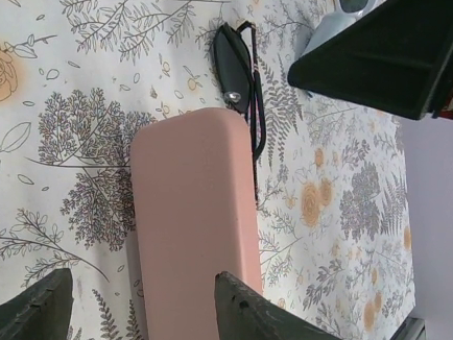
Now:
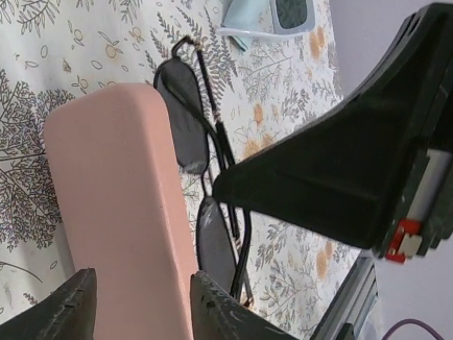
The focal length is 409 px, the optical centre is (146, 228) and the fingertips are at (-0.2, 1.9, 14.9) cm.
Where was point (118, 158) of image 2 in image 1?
[200, 172]
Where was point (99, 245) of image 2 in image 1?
[169, 254]
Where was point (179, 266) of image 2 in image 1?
[245, 277]
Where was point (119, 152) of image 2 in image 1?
[202, 167]
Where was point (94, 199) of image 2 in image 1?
[171, 209]
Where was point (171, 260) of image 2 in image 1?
[239, 271]
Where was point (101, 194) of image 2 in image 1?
[179, 205]
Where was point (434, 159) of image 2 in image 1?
out of view
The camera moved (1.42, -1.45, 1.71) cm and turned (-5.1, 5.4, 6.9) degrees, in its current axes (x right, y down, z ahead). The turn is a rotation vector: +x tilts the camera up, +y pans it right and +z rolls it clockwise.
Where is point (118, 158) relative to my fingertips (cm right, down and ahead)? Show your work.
Same point in image 1: (200, 172)
Lens distortion: small
With the camera's turn undone = (200, 172) rotated by (5.1, -5.4, -6.9) degrees = (152, 131)
Shift in x = 152 - 118 = 34 px
Pixels from centre = 152 - 146 = 6 px
Depth = (focal length * move right - pixels from centre * move ahead) / shift = (409 * 1.42 - 6 * 1.71) / 34 = (580.78 - 10.26) / 34 = 570.52 / 34 = 16.8 cm
Right of the camera = (x - centre x) * depth / focal length = (118 - 146) * 16.8 / 409 = -1.2 cm
Down from the camera = (y - centre y) * depth / focal length = (158 - 228) * 16.8 / 409 = -2.9 cm
Offset = (right, down, depth) - fingertips = (-1.2, -2.9, 16.8) - (-0.2, 1.9, 14.9) = (-1.0, -4.8, 1.9) cm
Between the fingers? no
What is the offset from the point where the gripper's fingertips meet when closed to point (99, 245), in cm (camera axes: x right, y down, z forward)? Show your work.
Same point in image 1: (169, 254)
Lens distortion: small
With the camera's turn undone = (169, 254) rotated by (5.1, -5.4, -6.9) degrees = (131, 217)
Shift in x = 131 - 99 = 32 px
Pixels from centre = 131 - 146 = -15 px
Depth = (focal length * move right - pixels from centre * move ahead) / shift = (409 * 1.42 - (-15) * 1.71) / 32 = (580.78 - (-25.65)) / 32 = 606.43 / 32 = 19.0 cm
Right of the camera = (x - centre x) * depth / focal length = (99 - 146) * 19.0 / 409 = -2.2 cm
Down from the camera = (y - centre y) * depth / focal length = (245 - 228) * 19.0 / 409 = 0.8 cm
Offset = (right, down, depth) - fingertips = (-2.2, 0.8, 19.0) - (-0.2, 1.9, 14.9) = (-2.0, -1.1, 4.1) cm
Between the fingers? no
